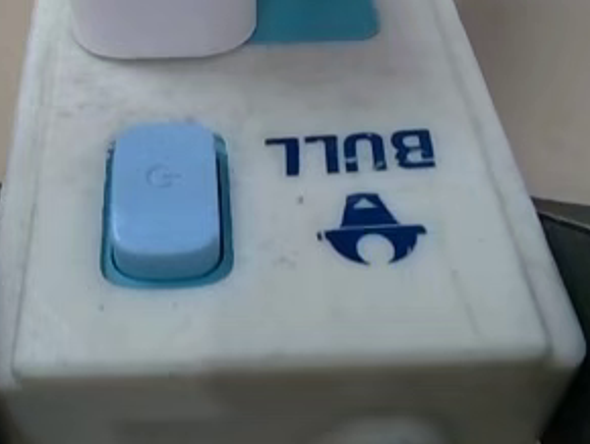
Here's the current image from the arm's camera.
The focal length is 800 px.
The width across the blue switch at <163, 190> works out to 0.4 inches.
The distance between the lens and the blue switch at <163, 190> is 3.1 inches.
